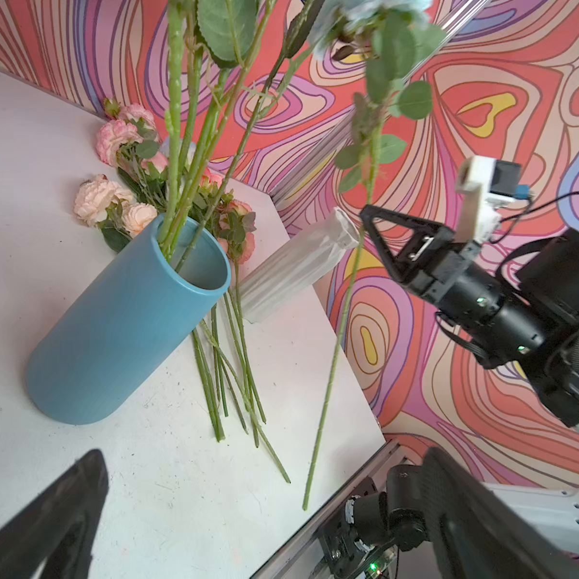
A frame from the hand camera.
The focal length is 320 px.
Query: Current distance from fingertips to the blue vase at column 143, row 304?
Result: Approximately 15.6 cm.
